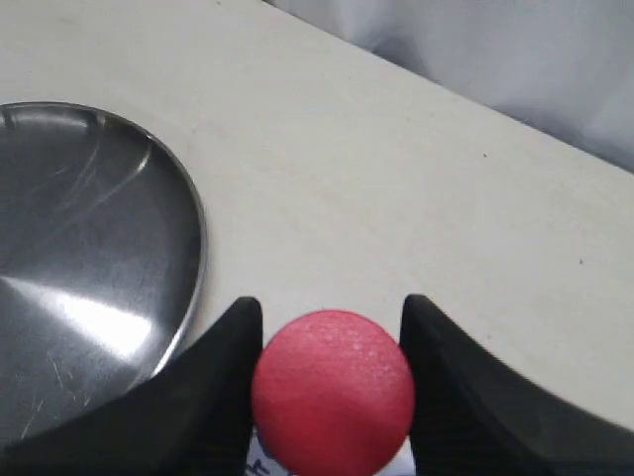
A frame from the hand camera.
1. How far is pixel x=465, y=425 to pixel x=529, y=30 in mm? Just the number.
320
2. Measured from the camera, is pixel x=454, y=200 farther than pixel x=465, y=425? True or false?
True
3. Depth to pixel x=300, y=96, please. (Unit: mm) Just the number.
386
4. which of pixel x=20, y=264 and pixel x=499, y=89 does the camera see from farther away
pixel x=499, y=89
